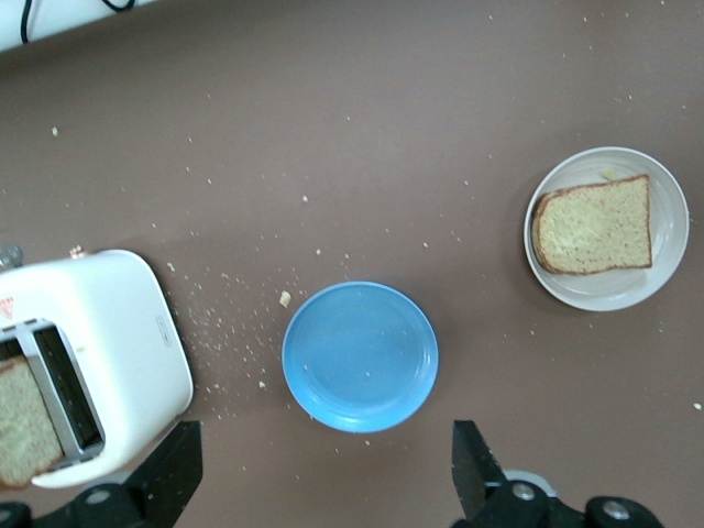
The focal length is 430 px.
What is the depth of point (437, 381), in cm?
56.5
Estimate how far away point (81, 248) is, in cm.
55.4
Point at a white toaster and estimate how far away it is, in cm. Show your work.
Position in the image: (89, 321)
Edge pixels: (71, 258), (121, 466)
Apparent size = √((121 - 71)² + (466 - 258)²) = 214 px
True size ≈ 21.5 cm
Depth = focal length × true size / apparent size = 430 × 21.5 / 214 = 43.2 cm
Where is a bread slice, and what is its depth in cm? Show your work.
Position in the image: (590, 228)
Edge pixels: (531, 233), (649, 220)
Apparent size = √((649 - 531)² + (233 - 220)²) = 119 px
True size ≈ 14.2 cm
Depth = focal length × true size / apparent size = 430 × 14.2 / 119 = 51.3 cm
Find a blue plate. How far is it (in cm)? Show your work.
Position in the image: (360, 345)
Edge pixels: (305, 302), (414, 411)
Apparent size = √((414 - 305)² + (411 - 302)²) = 154 px
True size ≈ 19.8 cm
Depth = focal length × true size / apparent size = 430 × 19.8 / 154 = 55.3 cm
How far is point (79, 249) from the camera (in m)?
0.553
